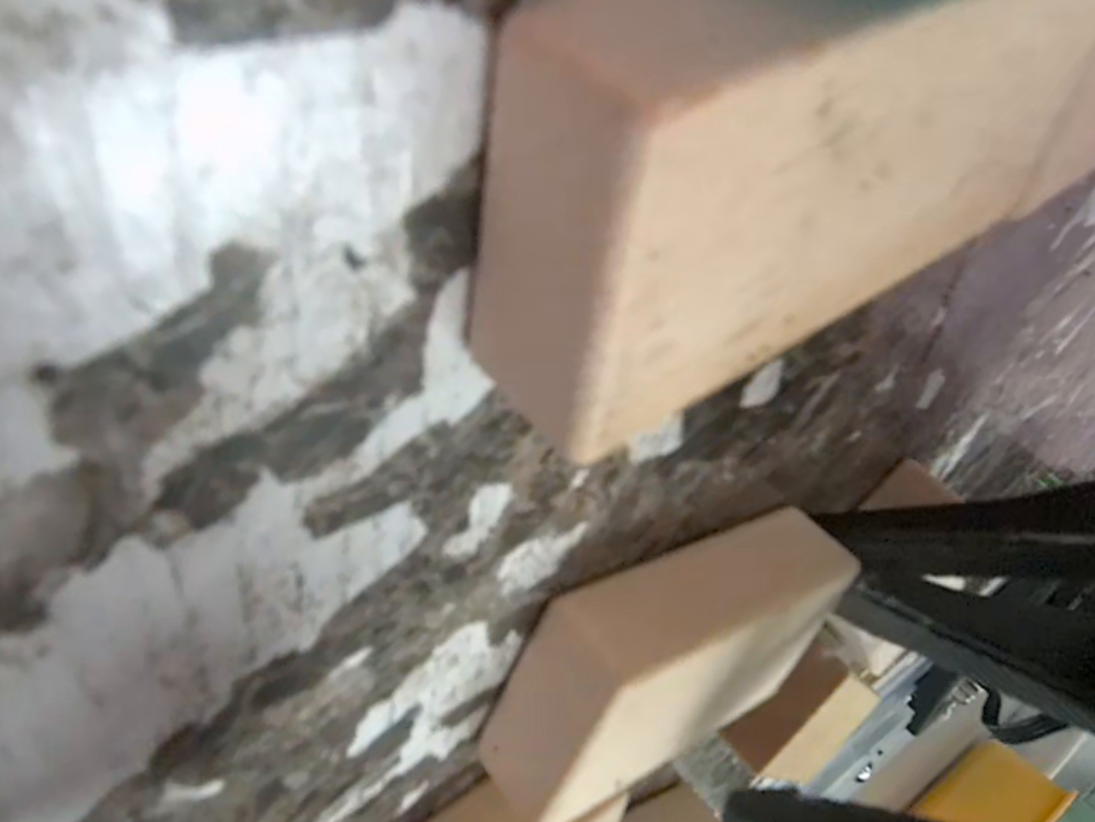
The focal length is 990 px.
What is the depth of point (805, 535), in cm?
15.1
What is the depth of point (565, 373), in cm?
7.1
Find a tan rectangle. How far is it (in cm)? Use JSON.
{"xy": [653, 650], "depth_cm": 12.3}
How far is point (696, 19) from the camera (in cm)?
6.3
